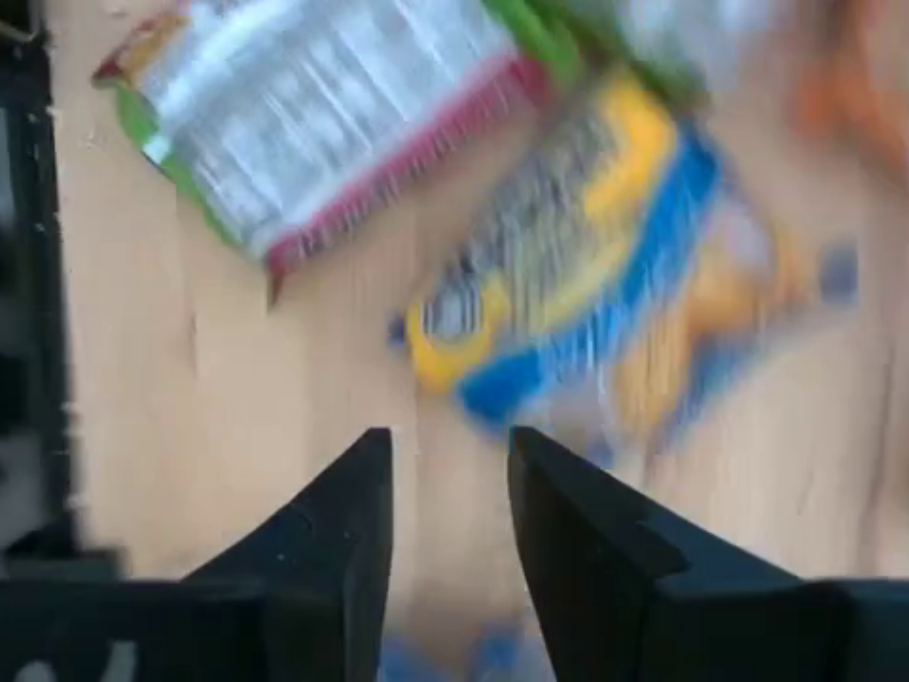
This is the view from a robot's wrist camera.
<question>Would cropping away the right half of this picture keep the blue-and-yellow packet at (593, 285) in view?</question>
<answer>no</answer>
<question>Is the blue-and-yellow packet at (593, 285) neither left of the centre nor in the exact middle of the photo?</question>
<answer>yes</answer>
